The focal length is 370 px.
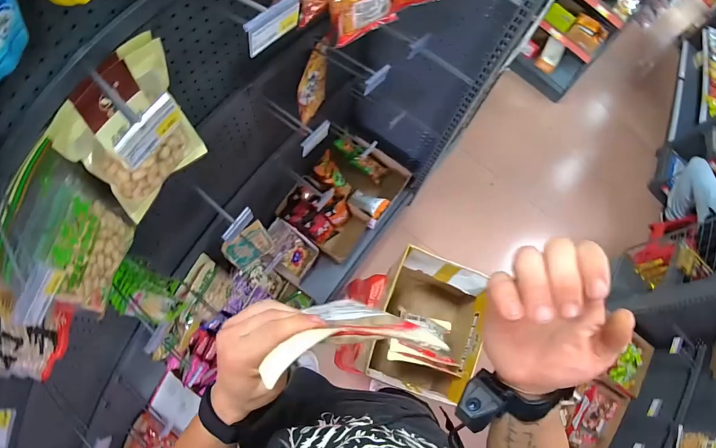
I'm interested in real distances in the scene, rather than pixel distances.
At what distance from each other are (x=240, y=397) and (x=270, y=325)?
7.8 cm

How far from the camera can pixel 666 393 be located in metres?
0.97

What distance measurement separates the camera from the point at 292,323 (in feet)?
0.96

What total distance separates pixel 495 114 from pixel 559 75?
55.4cm

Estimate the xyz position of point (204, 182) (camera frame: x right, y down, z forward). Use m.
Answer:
(-0.337, -0.092, 0.758)

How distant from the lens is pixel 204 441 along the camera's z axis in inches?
12.70

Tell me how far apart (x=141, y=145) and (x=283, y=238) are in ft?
3.27

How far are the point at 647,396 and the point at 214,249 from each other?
171.2cm

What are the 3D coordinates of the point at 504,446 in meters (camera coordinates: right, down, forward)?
(0.134, 0.217, 0.294)

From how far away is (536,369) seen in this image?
227 mm

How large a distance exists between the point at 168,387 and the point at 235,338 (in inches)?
43.09

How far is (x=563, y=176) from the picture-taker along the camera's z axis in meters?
2.00

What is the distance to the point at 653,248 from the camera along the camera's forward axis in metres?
1.51

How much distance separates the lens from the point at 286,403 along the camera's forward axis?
46.3cm

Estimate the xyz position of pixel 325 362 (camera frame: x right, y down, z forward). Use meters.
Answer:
(-0.137, 0.510, 1.336)

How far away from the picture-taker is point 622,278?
1.55 metres

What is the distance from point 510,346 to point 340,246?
115.5 cm

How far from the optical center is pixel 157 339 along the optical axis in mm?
497
